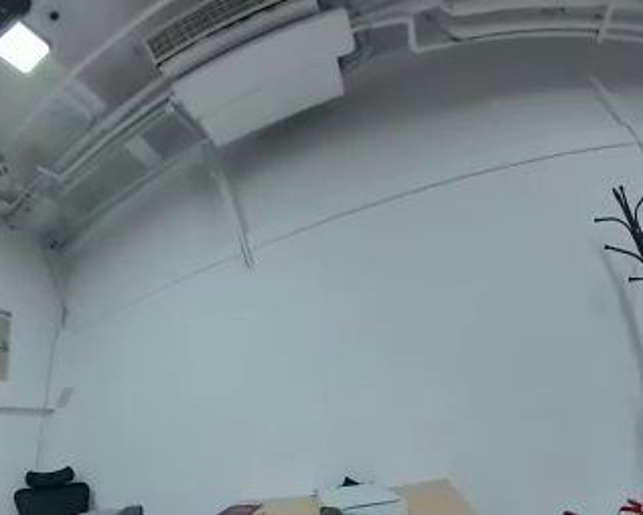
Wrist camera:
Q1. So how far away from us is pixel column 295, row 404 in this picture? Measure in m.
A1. Close to 1.357 m.

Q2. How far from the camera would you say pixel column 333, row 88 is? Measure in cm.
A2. Its depth is about 190.6 cm.

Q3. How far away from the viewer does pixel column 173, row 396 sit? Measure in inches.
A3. I'd estimate 58.1 in.

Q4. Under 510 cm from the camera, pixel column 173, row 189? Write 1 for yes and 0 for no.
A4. 1

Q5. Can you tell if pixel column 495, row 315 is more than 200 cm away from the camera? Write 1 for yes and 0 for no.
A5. 0

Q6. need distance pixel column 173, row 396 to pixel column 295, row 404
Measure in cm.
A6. They're about 74.0 cm apart.

